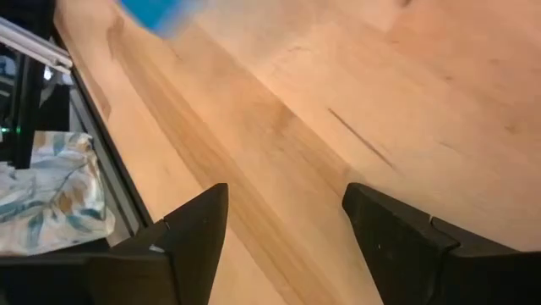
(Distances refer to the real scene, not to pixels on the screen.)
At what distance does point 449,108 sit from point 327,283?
79 mm

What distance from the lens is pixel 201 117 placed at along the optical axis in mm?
156

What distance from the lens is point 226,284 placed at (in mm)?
146

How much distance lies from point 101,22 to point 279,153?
0.691 feet

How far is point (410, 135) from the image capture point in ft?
0.294

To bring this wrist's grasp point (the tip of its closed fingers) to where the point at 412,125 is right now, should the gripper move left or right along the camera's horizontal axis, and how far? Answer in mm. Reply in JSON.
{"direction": "right", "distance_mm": 36}

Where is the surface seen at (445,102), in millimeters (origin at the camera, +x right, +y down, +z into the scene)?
(53, -16, 82)

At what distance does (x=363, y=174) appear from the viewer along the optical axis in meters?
0.102

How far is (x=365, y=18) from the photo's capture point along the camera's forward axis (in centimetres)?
9.9

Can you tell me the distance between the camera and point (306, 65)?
115mm

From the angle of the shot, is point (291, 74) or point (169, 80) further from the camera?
point (169, 80)

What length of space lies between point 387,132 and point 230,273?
105mm

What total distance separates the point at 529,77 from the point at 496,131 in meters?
0.016

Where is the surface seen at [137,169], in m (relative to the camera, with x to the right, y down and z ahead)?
(-0.097, 0.011, 0.200)

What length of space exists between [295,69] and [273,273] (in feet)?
0.307

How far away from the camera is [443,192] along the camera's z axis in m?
0.085

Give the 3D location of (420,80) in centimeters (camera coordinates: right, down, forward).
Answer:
(4.8, -2.3, 8.7)

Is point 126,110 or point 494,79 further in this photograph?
point 126,110

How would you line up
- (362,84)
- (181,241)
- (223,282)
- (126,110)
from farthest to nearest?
(126,110) > (223,282) > (362,84) > (181,241)

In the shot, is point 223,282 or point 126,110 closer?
point 223,282

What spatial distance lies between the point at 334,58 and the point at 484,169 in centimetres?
6.3

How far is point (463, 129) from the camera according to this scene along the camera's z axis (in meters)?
0.080

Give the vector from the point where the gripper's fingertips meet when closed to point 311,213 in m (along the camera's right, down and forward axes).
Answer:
(0.007, 0.007, 0.006)

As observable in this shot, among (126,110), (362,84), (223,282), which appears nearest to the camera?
(362,84)

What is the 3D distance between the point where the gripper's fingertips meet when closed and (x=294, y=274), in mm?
37

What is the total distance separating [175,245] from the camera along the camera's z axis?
6.1 cm

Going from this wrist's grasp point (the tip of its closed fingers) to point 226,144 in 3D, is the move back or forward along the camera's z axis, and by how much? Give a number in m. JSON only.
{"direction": "forward", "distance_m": 0.036}
